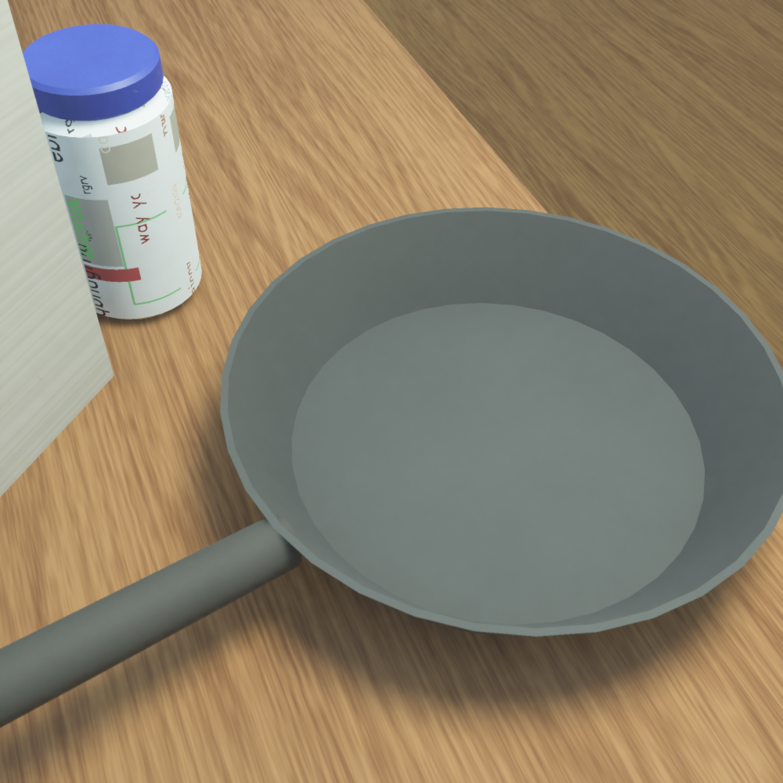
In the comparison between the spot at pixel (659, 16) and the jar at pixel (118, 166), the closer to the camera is the jar at pixel (118, 166).
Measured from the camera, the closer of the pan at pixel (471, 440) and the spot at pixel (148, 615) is the spot at pixel (148, 615).
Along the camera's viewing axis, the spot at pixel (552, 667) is fourteen inches out.
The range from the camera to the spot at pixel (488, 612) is fifteen inches.
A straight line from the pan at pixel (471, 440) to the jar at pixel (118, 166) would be eight inches long.
